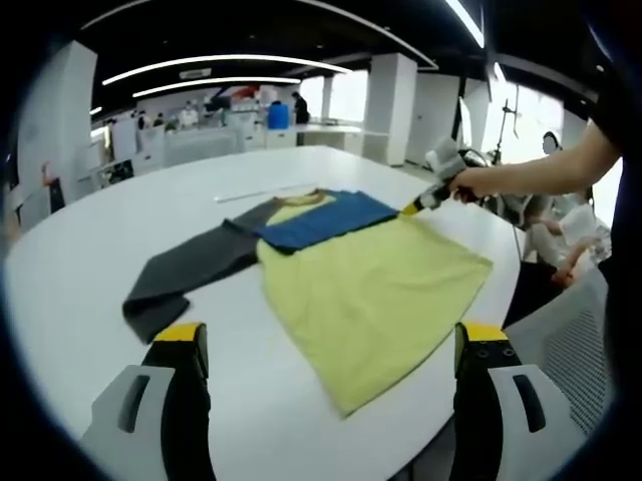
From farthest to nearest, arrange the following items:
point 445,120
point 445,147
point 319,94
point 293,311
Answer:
point 319,94 > point 445,120 > point 445,147 > point 293,311

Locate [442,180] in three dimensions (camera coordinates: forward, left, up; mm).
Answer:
(378, -228, 111)

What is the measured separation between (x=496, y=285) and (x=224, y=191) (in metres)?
0.652

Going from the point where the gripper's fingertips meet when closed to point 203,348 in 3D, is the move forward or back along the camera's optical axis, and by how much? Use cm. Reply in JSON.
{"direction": "back", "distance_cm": 3.9}

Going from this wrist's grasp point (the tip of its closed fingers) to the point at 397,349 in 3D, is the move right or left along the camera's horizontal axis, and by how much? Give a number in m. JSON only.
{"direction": "right", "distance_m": 0.073}

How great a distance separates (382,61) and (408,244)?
15.960 ft

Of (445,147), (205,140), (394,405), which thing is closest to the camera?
(394,405)

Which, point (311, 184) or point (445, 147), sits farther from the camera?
point (311, 184)

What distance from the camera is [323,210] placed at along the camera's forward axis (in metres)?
0.439

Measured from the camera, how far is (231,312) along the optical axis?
21.5 centimetres

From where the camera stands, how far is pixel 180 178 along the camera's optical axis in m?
0.616

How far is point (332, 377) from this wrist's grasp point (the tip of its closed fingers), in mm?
89

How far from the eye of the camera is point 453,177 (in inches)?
14.23

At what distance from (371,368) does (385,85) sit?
15.706ft

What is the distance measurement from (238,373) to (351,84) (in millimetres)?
6203

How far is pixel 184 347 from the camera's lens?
7.1 centimetres

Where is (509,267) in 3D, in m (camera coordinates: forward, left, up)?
(0.326, -0.375, -0.065)

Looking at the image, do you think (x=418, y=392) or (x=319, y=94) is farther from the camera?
(x=319, y=94)

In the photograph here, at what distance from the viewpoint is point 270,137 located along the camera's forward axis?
7.265 feet

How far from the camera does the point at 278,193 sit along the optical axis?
519mm

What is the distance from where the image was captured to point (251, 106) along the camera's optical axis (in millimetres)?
4786

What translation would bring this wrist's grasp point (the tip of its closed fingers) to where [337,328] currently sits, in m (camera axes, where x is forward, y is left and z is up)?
(0.089, -0.011, -0.048)

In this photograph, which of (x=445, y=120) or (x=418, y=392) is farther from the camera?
(x=445, y=120)

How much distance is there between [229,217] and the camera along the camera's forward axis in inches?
15.64

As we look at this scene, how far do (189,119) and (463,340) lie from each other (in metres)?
6.214

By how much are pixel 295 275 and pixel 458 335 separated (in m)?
0.218

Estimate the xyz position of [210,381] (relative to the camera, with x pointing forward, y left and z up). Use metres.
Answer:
(0.140, 0.111, -0.135)
